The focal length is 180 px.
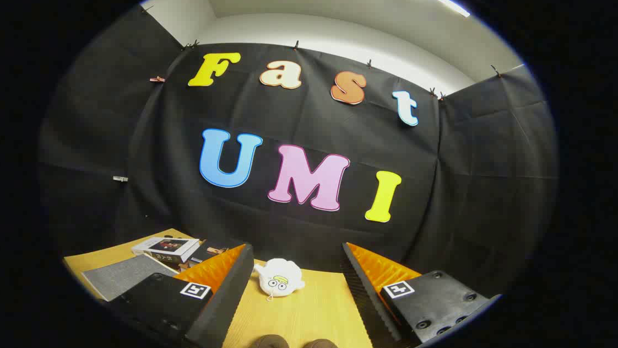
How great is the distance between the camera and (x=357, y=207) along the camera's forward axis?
872 mm

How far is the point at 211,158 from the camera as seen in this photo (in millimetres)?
800

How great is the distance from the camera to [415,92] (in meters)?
0.971

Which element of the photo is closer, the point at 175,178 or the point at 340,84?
the point at 175,178

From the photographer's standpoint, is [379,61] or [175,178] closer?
[175,178]

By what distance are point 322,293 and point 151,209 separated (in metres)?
0.982

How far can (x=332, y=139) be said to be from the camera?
0.871m

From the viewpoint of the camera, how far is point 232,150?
81.4 cm

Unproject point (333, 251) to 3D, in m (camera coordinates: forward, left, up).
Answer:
(0.844, -0.129, -0.452)

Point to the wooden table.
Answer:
[318,309]

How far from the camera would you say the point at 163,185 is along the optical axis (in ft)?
2.444

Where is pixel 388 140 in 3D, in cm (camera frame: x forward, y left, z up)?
(91.2, -43.5, 21.0)

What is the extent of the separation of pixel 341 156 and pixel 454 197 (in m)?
0.743

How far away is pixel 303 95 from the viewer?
0.867 metres

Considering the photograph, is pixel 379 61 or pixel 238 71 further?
pixel 379 61

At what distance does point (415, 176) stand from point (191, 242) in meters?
1.150

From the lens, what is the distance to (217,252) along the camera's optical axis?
1.647 feet

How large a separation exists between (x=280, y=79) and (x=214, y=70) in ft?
1.421
